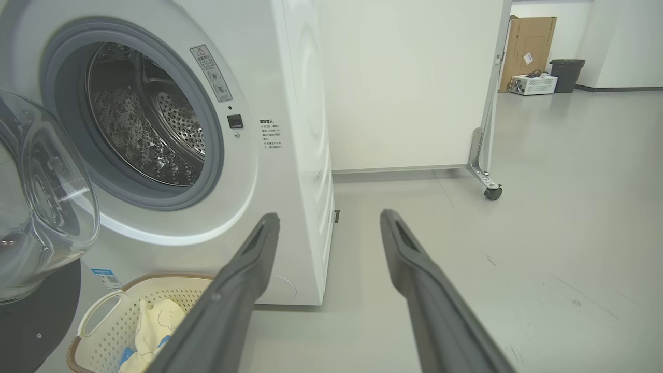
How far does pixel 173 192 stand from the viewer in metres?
0.513

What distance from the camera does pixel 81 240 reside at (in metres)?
0.336

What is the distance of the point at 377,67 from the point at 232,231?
74.5 centimetres

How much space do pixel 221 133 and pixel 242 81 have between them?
0.337 feet

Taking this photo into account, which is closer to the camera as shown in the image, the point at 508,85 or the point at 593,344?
the point at 593,344

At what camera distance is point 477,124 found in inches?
39.20

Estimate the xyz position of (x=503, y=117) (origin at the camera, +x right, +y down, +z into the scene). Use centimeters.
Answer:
(123.7, -47.2, 180.1)

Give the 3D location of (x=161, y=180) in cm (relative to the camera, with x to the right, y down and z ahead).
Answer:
(-35.3, -0.9, 53.5)

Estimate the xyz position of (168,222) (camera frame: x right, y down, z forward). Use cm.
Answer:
(-34.1, 8.1, 53.6)

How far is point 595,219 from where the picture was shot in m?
0.788

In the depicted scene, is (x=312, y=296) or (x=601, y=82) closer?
(x=312, y=296)

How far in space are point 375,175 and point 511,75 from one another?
7.067 ft

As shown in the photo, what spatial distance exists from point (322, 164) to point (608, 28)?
3261mm

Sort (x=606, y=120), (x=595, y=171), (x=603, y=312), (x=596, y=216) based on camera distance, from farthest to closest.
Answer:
(x=606, y=120), (x=595, y=171), (x=596, y=216), (x=603, y=312)

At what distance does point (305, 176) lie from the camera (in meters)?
0.471

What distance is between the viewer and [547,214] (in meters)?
0.842

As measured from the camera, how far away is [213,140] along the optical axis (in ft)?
1.403

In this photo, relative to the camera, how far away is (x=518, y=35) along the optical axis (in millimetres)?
2217

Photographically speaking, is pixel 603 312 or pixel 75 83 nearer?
pixel 75 83

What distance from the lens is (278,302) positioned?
0.601 m

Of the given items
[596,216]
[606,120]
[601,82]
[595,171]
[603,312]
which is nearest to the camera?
[603,312]

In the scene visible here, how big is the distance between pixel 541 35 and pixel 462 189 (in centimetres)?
229.4

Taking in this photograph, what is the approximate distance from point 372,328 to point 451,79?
2.817 ft
